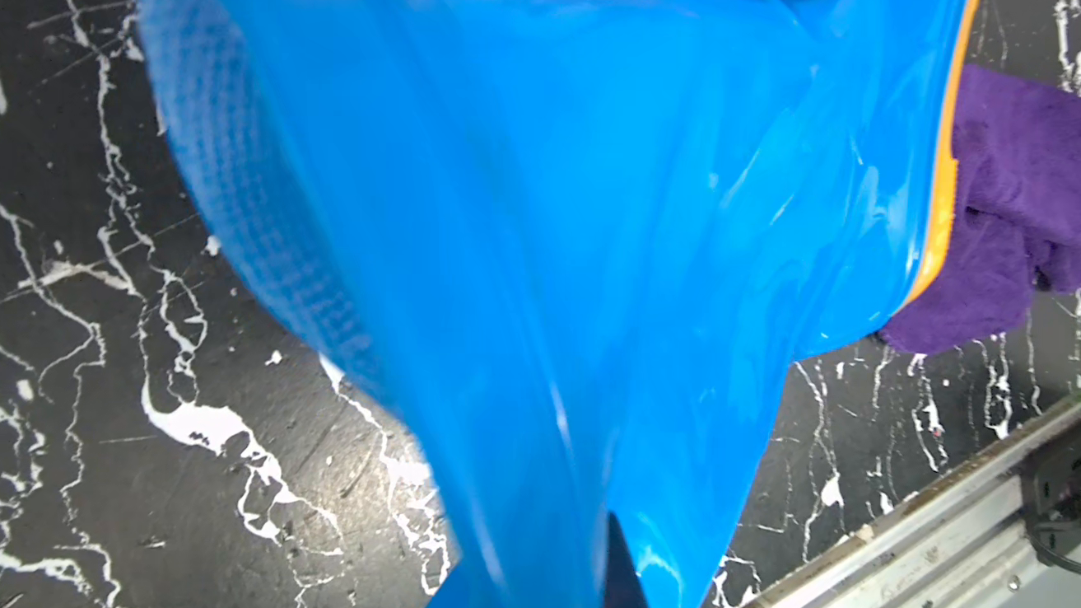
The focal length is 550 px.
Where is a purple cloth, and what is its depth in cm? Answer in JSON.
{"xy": [1060, 164], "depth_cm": 30.7}
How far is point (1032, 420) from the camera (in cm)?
36.8
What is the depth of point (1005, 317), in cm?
30.7
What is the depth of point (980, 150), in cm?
27.7
